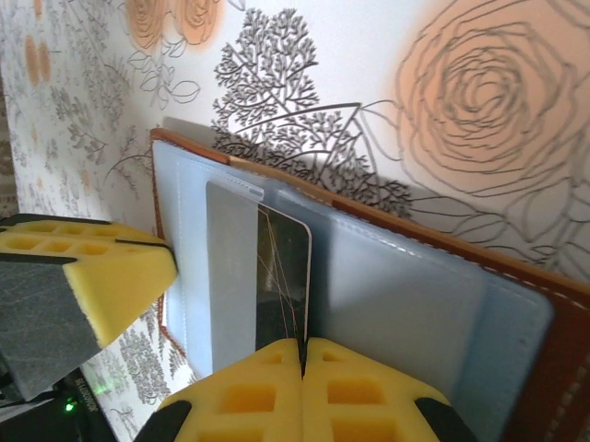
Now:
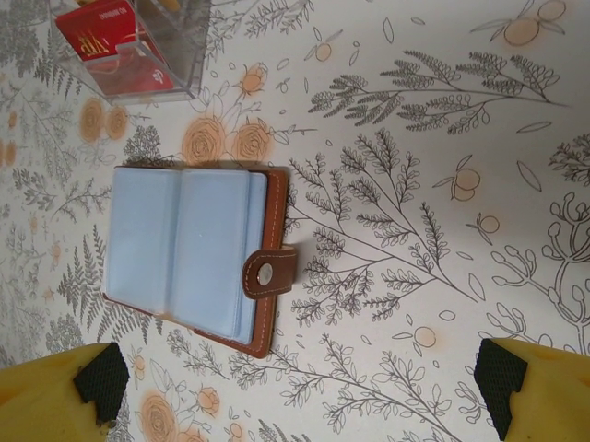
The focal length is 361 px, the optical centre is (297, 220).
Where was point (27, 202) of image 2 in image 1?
[73, 143]
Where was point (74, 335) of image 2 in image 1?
[153, 366]
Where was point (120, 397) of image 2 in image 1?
on the gripper
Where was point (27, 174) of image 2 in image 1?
[67, 98]
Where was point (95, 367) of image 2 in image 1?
on the gripper
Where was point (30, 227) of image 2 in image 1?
[82, 183]
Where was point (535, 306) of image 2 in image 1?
out of view
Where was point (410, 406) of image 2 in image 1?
out of view
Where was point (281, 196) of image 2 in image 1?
out of view
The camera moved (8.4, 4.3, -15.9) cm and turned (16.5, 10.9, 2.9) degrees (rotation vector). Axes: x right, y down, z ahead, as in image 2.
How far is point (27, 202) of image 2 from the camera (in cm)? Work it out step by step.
In image 1: (73, 143)
Lens distortion: small
Without the rotation = (73, 143) rotated by (-16.5, -10.9, -2.9) degrees = (-33, 260)
Parallax in x = -33 − 27 = -60 px
Pixels from centre = -33 − 297 = -330 px
Depth = (focal length × move right − pixels from centre × move ahead) ÷ parallax = (361 × 8.4 − (-330) × (-15.9)) ÷ (-60) = (3032.4 − 5247) ÷ (-60) = -2214.6 ÷ (-60) = 36.9 cm
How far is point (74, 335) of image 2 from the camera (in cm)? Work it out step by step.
In image 1: (153, 366)
Lens distortion: small
Without the rotation = (153, 366) rotated by (-16.5, -10.9, -2.9) degrees = (38, 548)
Parallax in y = 548 − 335 = 213 px
Pixels from centre = 548 − 220 = 328 px
Depth = (focal length × move down − pixels from centre × move ahead) ÷ parallax = (361 × 4.3 − 328 × (-15.9)) ÷ 213 = (1552.3 − (-5215.2)) ÷ 213 = 6767.5 ÷ 213 = 31.8 cm
